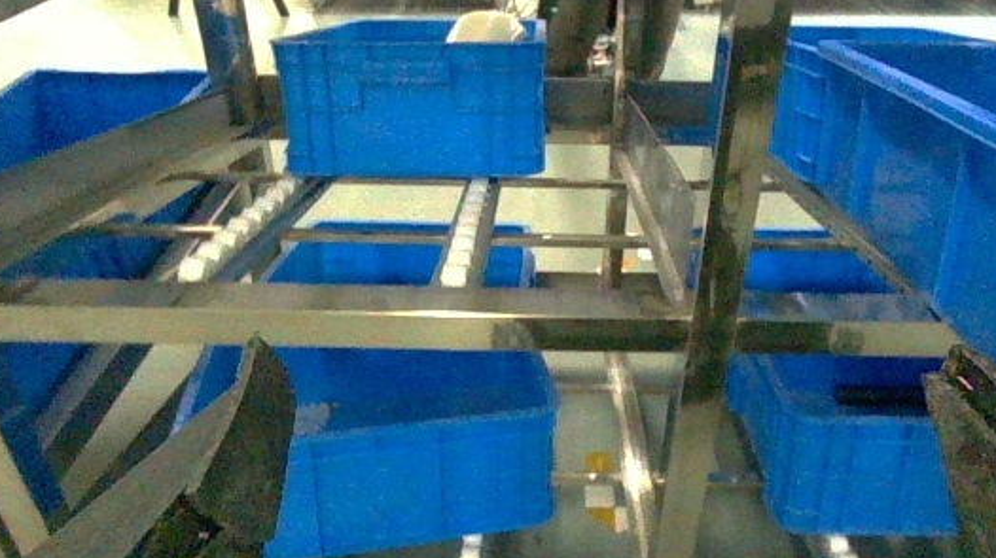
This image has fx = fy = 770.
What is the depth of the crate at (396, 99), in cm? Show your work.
Actual size ≈ 29.4 cm
Endpoints: (284, 99), (542, 99)
Size in pixels = 542 - 284 = 258 px
Depth = focal length × actual size / size in pixels = 770 × 29.4 / 258 = 87.7 cm
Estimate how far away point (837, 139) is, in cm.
82.7
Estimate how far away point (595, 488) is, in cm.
124.1
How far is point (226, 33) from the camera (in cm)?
116.8
